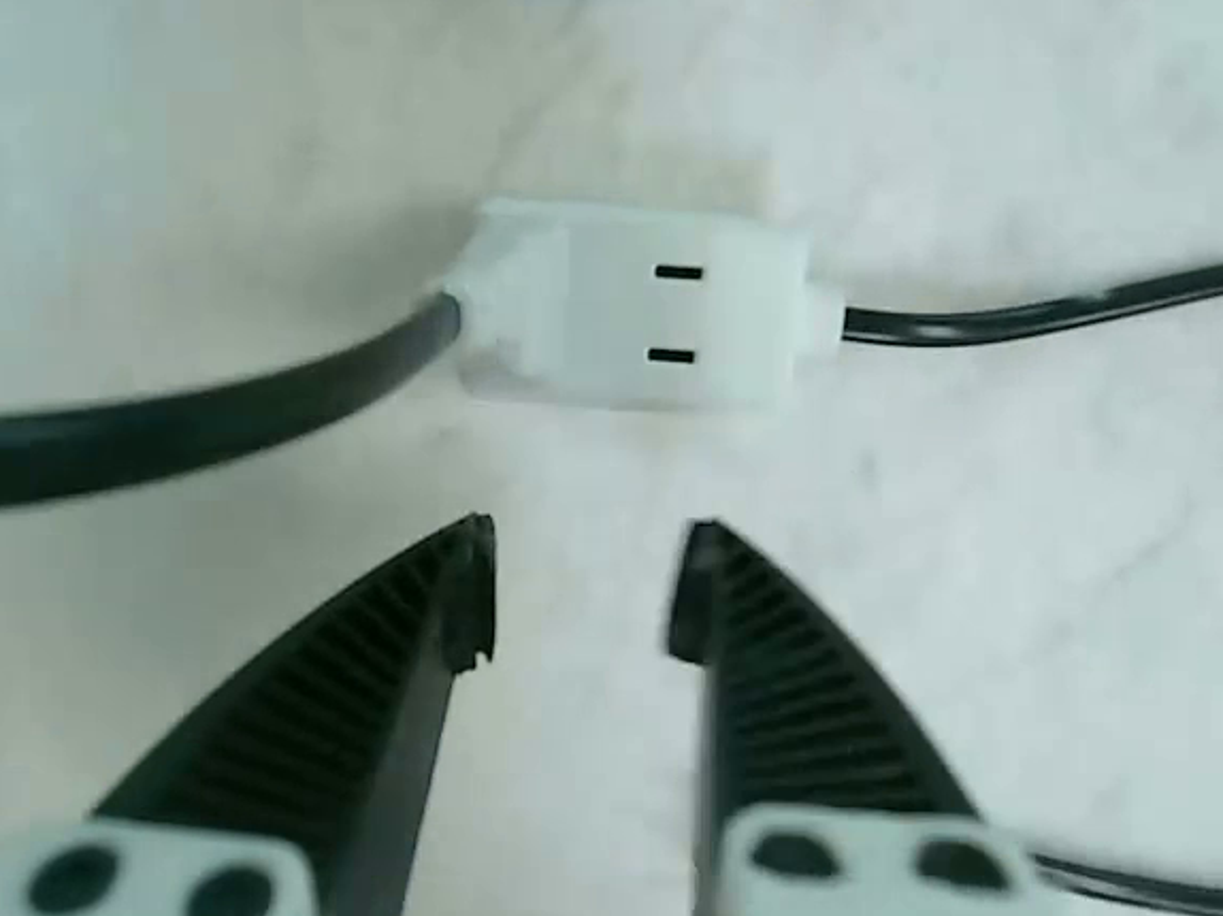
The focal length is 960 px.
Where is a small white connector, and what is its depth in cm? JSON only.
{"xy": [610, 305], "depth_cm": 13.8}
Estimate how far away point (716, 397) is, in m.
0.140
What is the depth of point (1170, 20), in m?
0.144
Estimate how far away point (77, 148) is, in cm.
15.3
